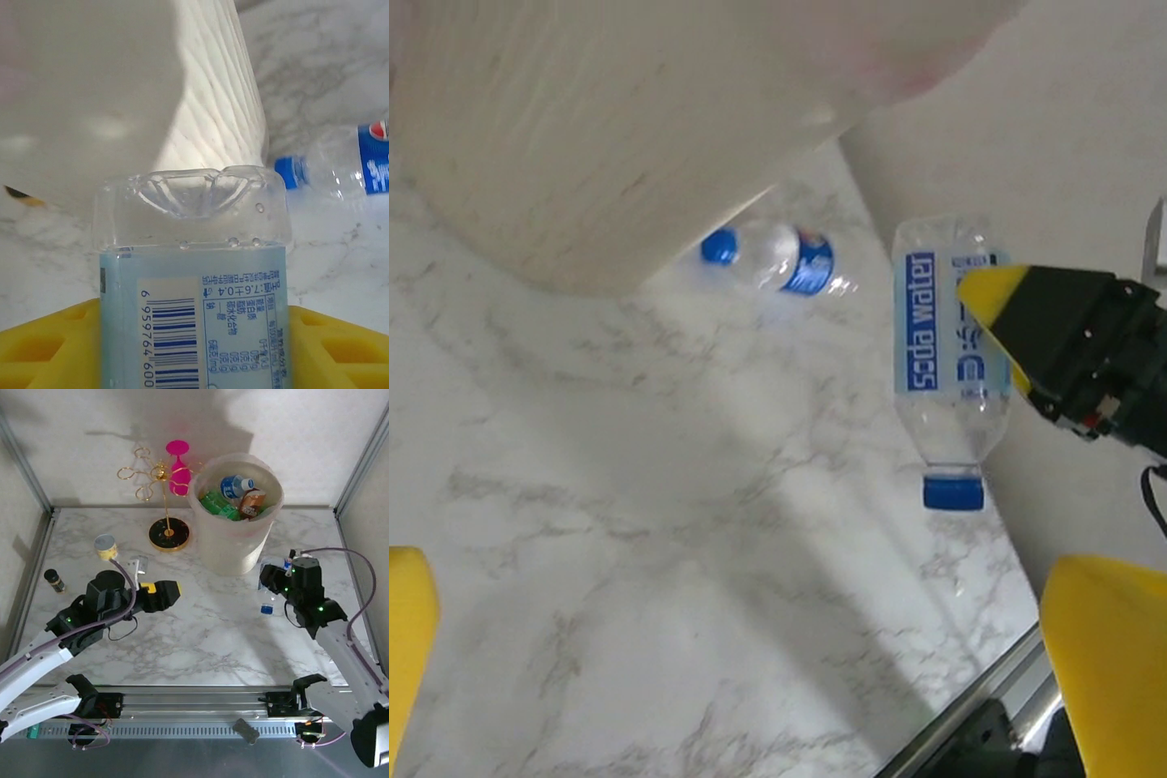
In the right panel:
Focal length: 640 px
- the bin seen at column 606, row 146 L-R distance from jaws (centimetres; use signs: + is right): -6.6
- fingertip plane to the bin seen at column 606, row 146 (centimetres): 25.3
